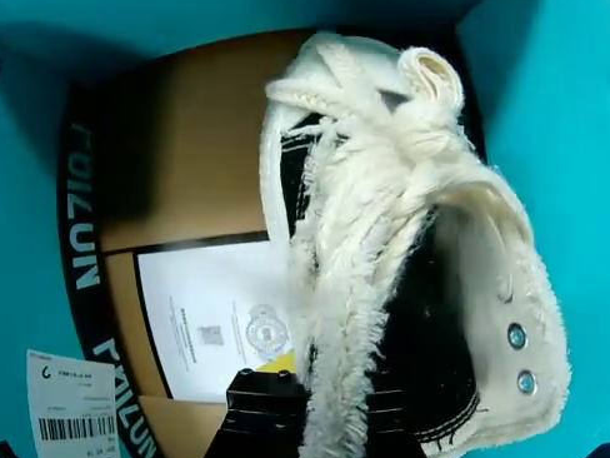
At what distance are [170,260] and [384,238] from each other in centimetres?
13.3

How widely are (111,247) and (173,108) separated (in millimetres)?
104

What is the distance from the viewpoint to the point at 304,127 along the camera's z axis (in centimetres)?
10.6

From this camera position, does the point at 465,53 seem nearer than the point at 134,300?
Yes

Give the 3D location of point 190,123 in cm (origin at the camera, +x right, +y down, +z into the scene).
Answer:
(-7.2, -6.8, 14.8)

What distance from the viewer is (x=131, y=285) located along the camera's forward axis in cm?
15.2

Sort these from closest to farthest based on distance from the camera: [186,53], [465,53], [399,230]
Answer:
[399,230] < [465,53] < [186,53]

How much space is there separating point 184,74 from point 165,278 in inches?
5.42

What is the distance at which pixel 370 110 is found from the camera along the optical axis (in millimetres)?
93

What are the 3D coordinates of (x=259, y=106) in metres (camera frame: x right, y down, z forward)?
(-0.028, -0.074, 0.147)

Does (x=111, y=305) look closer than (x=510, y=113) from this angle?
No

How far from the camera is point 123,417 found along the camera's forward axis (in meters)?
0.12

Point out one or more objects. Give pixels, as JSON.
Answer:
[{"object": "shoe", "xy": [416, 279]}]

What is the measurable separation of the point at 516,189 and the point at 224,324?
180 millimetres

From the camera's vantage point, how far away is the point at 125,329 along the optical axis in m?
0.15

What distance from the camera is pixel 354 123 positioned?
9.4 centimetres

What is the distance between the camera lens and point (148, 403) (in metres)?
0.15

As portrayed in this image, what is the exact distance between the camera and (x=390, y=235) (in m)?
0.07
